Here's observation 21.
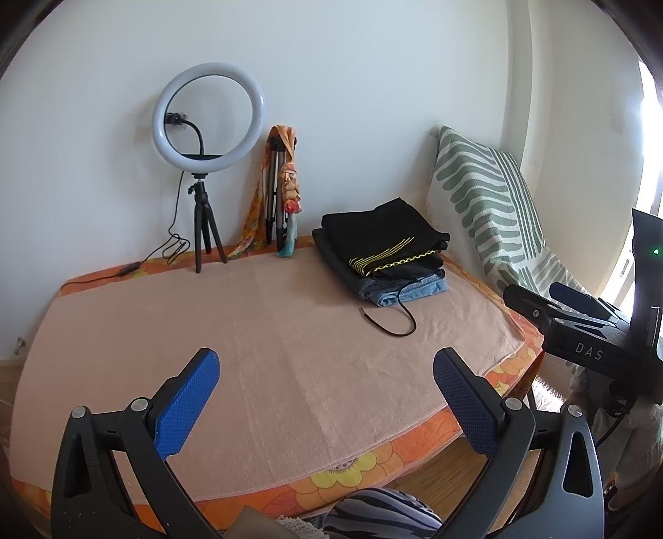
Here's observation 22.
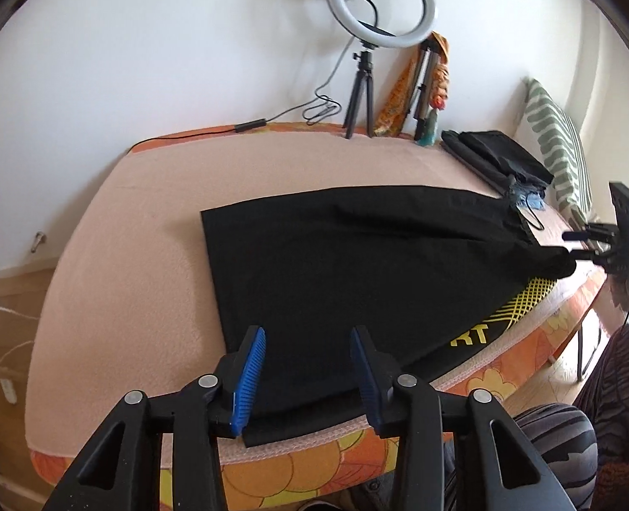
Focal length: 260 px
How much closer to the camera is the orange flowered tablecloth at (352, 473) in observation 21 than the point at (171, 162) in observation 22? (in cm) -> 13.1
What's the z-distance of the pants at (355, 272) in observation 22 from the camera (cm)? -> 23.4
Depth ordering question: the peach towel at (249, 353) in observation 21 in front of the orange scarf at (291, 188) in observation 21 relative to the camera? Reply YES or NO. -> YES
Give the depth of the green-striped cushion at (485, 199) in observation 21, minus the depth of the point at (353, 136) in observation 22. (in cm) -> 14.4
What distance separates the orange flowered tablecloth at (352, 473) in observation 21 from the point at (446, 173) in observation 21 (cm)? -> 84.4
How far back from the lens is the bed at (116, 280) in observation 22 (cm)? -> 19.7
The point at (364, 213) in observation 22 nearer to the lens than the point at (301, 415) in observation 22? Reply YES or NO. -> NO
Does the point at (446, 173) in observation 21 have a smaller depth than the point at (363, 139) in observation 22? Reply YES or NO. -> NO
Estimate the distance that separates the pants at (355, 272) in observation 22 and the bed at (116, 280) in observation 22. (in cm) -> 23.4
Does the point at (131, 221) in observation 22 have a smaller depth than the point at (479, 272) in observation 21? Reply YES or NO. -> YES
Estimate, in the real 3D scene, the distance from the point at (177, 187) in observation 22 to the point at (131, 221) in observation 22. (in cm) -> 8.2
